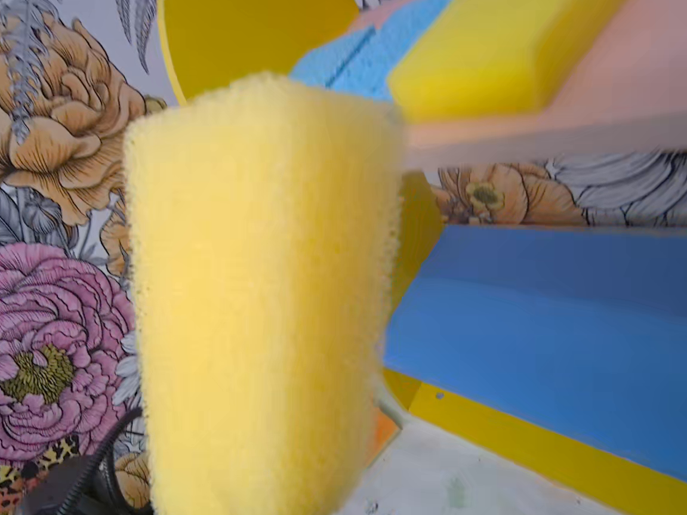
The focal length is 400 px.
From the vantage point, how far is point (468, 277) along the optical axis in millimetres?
493

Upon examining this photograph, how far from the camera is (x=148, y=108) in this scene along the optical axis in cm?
65.6

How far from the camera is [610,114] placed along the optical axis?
163 millimetres

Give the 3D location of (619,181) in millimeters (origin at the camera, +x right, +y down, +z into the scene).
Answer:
(351, -87, 611)

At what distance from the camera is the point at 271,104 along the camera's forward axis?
0.070 m

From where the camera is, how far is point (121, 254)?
0.631m

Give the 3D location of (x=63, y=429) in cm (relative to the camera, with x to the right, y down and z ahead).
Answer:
(-46.1, 26.3, 56.6)

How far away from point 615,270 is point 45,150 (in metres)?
0.712

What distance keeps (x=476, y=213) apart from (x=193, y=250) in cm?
73.3

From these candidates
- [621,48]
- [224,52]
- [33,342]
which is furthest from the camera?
[33,342]

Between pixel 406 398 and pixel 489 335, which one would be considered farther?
pixel 406 398

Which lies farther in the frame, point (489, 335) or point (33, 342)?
point (33, 342)

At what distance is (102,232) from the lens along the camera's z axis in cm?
60.7

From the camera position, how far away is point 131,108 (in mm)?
637

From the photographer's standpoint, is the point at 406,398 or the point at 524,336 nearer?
the point at 524,336

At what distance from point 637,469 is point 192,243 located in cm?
49.5

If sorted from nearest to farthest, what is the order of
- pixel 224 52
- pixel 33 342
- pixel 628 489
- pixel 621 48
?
pixel 621 48 → pixel 224 52 → pixel 628 489 → pixel 33 342

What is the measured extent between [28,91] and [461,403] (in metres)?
0.714

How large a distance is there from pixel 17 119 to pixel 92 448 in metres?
0.499

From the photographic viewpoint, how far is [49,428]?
21.69 inches

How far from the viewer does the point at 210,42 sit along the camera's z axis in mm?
306

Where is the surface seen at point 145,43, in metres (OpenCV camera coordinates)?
(-0.325, -0.323, 0.652)

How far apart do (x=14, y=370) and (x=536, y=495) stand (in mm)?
707
